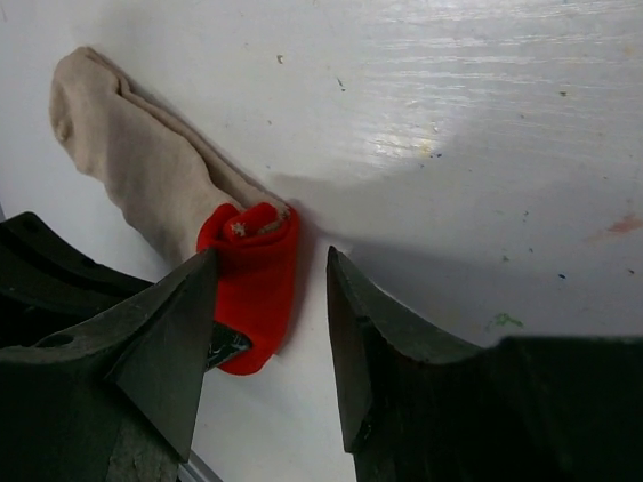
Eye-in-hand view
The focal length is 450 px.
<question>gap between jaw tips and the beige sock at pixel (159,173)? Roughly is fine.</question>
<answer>8 cm</answer>
